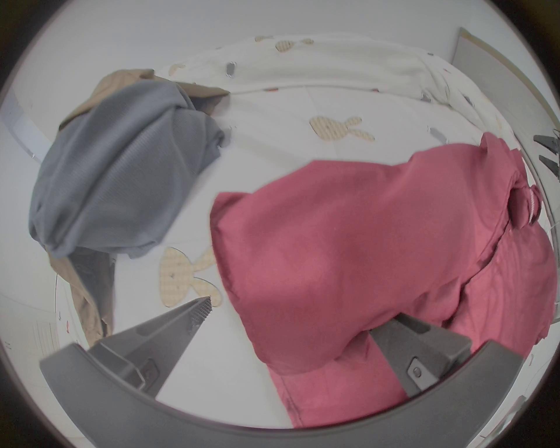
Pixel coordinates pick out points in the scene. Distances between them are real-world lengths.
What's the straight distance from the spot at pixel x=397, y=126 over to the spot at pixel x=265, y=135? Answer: 0.192 m
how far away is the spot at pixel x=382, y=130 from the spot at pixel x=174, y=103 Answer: 0.251 m
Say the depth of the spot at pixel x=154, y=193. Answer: 0.119 m
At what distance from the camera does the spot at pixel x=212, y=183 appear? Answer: 0.159 m
